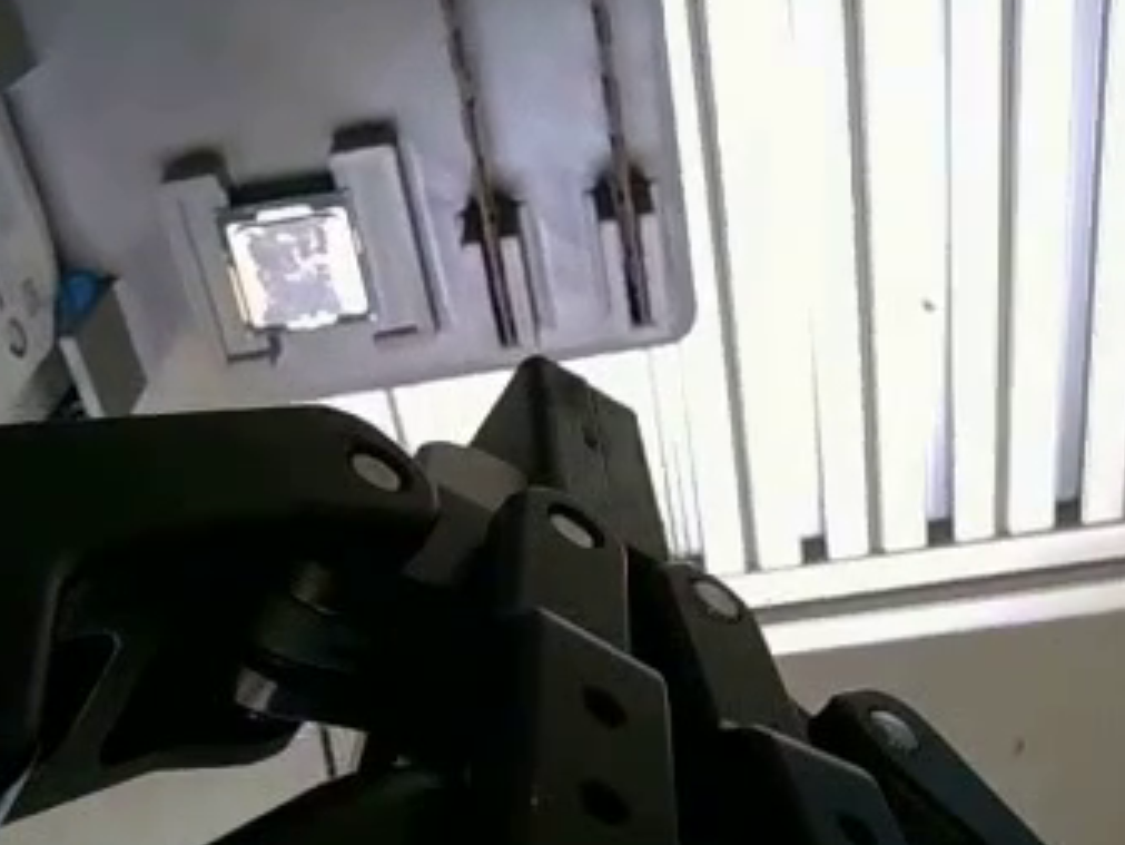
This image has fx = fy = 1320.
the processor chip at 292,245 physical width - 3.6 cm
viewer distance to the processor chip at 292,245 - 35.1 cm
